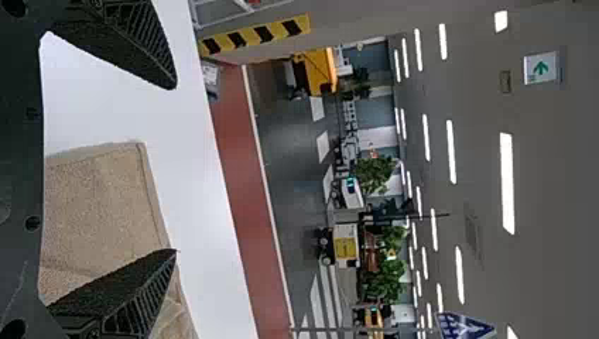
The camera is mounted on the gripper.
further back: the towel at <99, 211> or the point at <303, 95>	the point at <303, 95>
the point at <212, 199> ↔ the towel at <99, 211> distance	22 centimeters
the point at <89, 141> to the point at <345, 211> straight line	678 centimeters
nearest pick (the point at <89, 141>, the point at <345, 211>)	the point at <89, 141>
